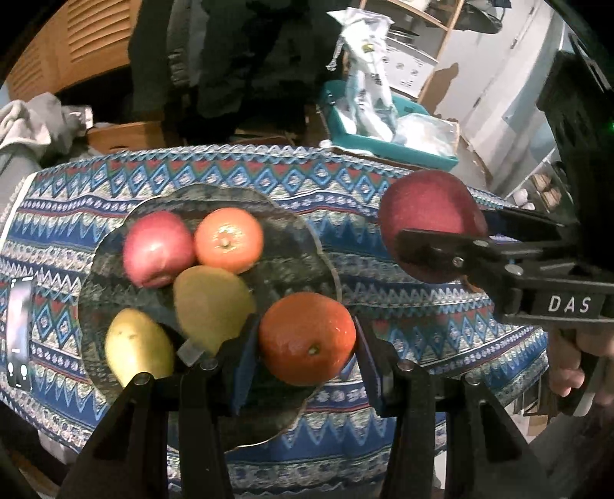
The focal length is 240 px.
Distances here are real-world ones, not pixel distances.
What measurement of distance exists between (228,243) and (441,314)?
26.7 cm

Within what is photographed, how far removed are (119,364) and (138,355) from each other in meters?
0.020

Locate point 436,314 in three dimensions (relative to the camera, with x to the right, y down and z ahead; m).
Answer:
(0.167, 0.070, 0.261)

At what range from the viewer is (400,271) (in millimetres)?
270

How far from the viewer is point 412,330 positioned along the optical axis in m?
0.236

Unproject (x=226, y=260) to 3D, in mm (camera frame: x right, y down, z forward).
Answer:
(-67, 1, 190)

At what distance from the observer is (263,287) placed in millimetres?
222

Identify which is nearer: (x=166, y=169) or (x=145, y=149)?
(x=166, y=169)

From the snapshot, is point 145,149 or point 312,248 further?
point 145,149

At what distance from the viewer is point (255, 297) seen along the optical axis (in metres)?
0.216

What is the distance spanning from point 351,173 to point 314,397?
0.275 m

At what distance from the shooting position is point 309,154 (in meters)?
0.304

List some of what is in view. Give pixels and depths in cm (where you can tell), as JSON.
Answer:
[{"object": "green-brown mango", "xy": [211, 303], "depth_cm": 15.6}, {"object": "cardboard box", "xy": [119, 136]}, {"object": "yellow mango", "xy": [139, 345], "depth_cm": 13.4}, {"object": "pink-red apple", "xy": [157, 250], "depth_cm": 16.6}, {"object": "teal bin", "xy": [387, 151], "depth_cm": 44.0}, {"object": "phone", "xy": [18, 330]}]

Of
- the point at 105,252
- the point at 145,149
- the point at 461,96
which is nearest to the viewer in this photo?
the point at 105,252

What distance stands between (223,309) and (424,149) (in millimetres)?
568

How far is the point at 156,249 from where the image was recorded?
0.542 feet

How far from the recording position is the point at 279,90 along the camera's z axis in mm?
455

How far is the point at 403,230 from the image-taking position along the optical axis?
118 millimetres
